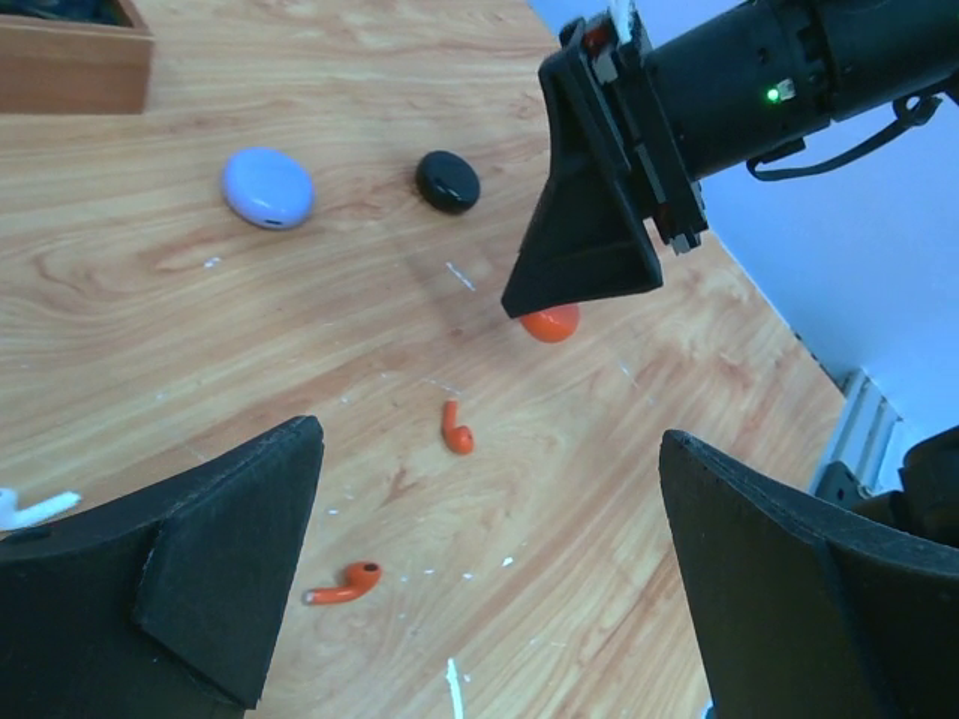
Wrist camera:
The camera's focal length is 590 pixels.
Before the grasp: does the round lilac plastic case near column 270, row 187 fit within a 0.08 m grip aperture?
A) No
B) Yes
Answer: B
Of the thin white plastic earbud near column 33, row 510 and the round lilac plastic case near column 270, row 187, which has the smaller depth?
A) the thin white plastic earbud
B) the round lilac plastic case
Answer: A
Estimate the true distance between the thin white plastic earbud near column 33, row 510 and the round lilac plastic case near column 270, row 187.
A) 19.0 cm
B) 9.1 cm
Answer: A
